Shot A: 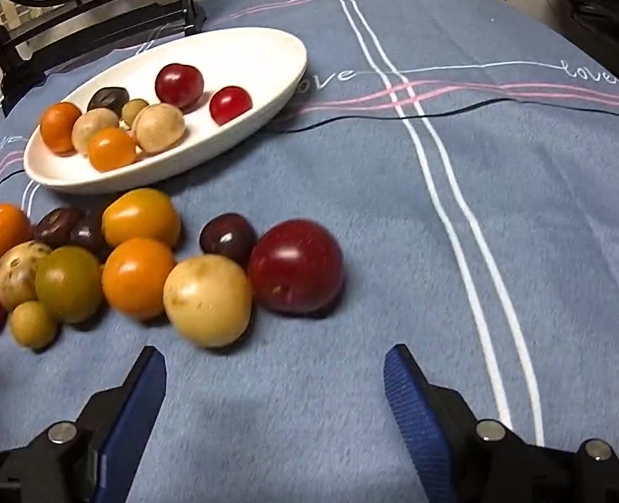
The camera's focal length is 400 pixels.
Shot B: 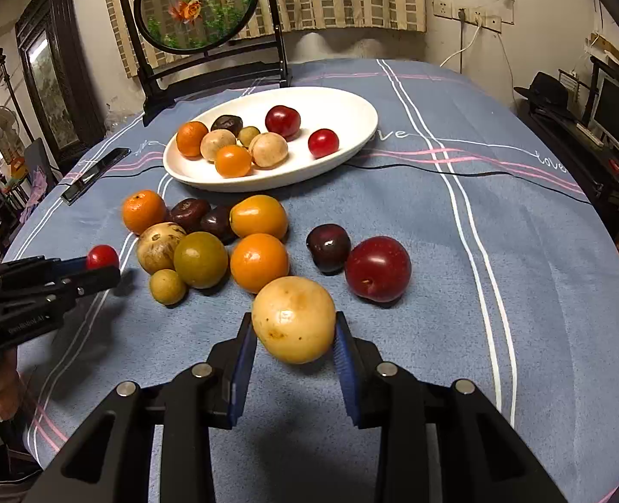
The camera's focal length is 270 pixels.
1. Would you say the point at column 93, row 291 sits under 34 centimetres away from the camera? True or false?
True.
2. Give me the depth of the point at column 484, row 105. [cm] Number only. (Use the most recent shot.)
33.6
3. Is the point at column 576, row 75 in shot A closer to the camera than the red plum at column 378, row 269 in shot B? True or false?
False.
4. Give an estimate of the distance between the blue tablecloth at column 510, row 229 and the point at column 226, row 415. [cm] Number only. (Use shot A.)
15.4
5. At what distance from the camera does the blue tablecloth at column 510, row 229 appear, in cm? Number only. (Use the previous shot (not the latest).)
17.9
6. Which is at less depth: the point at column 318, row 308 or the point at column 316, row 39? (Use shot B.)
point at column 318, row 308
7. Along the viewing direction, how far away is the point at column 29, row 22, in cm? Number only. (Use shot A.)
90.9
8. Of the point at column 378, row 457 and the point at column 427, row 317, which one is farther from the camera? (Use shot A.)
point at column 427, row 317
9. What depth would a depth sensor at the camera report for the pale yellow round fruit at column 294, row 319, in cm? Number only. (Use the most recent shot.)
9.7
